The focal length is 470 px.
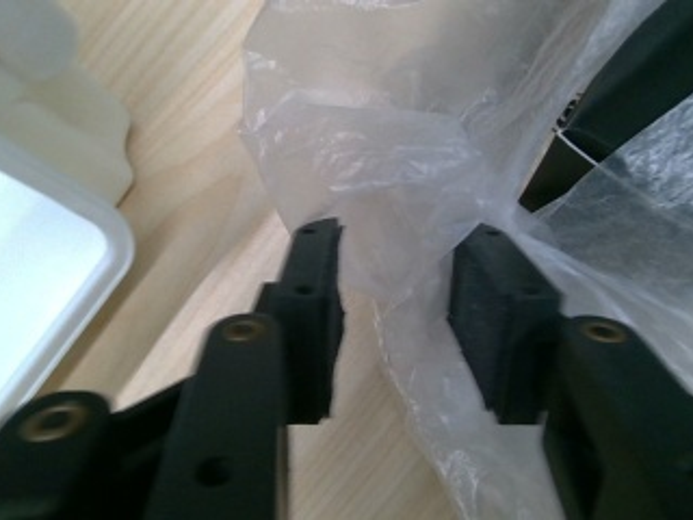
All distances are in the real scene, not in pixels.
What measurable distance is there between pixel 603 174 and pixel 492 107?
0.038m

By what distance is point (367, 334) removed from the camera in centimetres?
13.0

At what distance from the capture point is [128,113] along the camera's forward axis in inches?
6.51

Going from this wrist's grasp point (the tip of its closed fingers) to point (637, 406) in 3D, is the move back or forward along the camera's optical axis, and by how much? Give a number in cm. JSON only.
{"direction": "back", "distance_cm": 5.4}

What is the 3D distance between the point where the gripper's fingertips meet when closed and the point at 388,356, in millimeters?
25

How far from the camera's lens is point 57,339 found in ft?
0.426

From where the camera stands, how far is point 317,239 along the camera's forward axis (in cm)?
9.8

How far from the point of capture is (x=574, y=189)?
0.122 m

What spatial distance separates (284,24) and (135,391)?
12.6cm

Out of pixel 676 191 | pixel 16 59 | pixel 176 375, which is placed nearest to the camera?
pixel 16 59

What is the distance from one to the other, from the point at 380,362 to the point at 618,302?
6.5cm

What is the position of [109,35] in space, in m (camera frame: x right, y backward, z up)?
(-0.087, -0.173, 0.082)

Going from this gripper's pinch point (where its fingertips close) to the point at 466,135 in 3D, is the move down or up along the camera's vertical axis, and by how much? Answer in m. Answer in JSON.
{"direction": "up", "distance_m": 0.043}

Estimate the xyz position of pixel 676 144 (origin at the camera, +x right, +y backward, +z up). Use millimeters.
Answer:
(88, -121, 31)

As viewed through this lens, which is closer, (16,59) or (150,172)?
(16,59)

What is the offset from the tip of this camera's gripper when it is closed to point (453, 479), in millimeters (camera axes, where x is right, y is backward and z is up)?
(12, -2, -47)

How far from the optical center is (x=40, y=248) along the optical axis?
0.160 meters

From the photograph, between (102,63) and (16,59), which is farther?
(102,63)

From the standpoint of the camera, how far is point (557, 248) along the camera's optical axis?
0.419 feet

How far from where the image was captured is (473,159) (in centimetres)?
13.1

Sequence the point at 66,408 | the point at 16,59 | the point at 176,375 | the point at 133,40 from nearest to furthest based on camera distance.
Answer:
the point at 66,408
the point at 16,59
the point at 176,375
the point at 133,40

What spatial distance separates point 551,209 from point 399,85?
0.196 feet

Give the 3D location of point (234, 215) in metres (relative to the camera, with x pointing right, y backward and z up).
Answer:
(-0.036, -0.152, 0.014)

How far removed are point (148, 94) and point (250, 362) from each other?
0.441 feet

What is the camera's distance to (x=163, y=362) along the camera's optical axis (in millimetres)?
147
